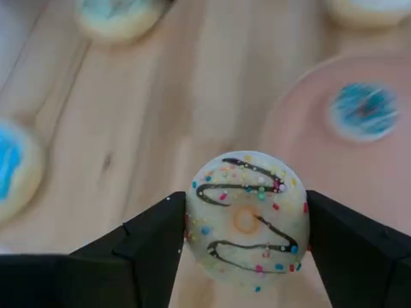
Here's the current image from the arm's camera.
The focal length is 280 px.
The width across the small donut @ (247, 224) works out to 4.2 centimeters.
